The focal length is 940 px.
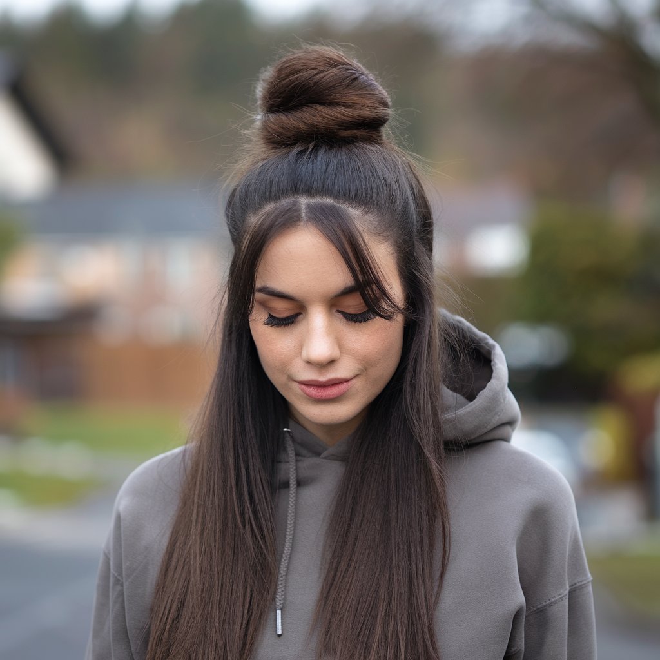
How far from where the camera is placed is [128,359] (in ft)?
90.2

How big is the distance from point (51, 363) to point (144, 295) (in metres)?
6.61

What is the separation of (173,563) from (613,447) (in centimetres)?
1318

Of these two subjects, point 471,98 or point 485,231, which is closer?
point 471,98

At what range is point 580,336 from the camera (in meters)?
22.8

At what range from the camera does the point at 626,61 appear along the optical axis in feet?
27.1

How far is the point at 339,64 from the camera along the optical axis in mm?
1989

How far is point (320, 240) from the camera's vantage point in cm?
181

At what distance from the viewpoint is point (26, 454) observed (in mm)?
17000

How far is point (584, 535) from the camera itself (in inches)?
414

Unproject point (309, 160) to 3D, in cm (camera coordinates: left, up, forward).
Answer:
(4, 34, 190)

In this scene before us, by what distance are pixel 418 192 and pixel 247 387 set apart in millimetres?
577

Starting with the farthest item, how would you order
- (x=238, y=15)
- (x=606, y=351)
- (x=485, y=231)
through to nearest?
1. (x=238, y=15)
2. (x=485, y=231)
3. (x=606, y=351)

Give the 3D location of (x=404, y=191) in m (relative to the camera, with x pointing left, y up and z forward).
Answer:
(-0.15, 0.29, 1.96)

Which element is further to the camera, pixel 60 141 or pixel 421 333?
pixel 60 141

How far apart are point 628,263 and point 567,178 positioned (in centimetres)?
1030

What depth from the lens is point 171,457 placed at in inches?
85.8

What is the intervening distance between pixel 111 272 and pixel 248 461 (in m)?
32.1

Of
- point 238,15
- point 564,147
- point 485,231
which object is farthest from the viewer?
point 238,15

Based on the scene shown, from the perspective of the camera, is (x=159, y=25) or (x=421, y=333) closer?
(x=421, y=333)

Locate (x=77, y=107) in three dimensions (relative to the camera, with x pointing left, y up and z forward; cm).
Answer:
(1242, 1093, 4638)

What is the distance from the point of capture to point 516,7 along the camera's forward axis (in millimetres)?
8227

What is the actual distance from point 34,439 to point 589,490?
11.1m
